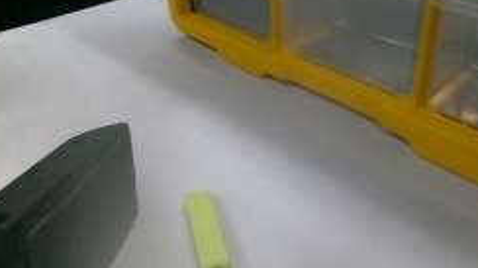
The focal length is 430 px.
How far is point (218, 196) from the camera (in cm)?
23.3
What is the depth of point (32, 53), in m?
0.389
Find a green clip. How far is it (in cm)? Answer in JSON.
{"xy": [210, 251], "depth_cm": 19.1}
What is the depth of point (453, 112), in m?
0.245
